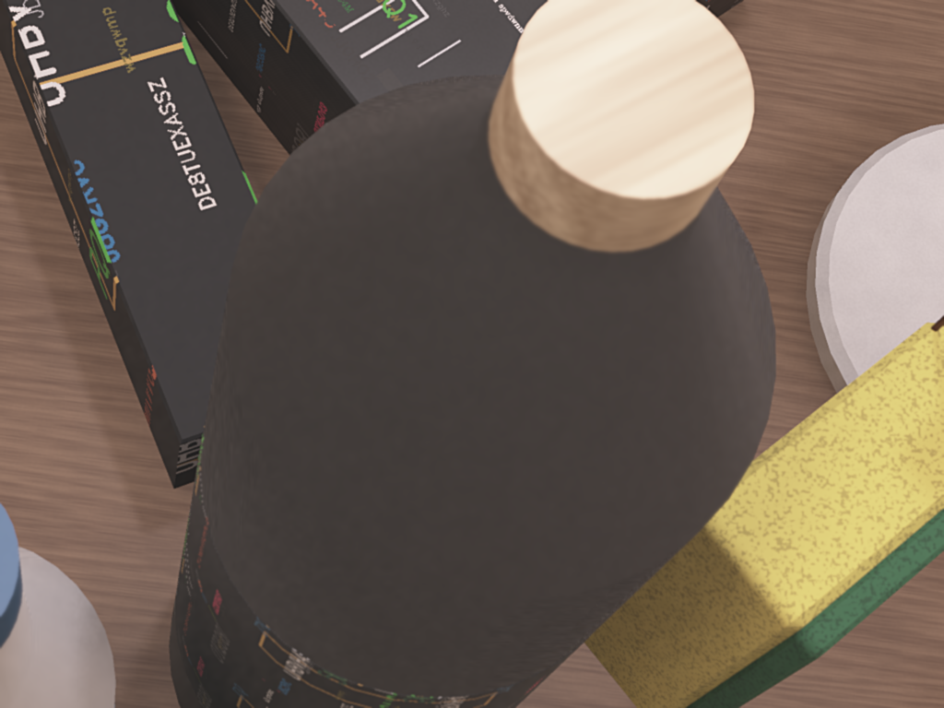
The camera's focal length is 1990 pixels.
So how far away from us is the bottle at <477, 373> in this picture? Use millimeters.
270 mm
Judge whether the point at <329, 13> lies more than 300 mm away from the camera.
yes
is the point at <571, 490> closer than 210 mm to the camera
no
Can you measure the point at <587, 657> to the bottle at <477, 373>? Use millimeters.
281 mm
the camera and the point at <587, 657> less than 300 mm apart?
no
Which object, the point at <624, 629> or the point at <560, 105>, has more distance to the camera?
the point at <624, 629>
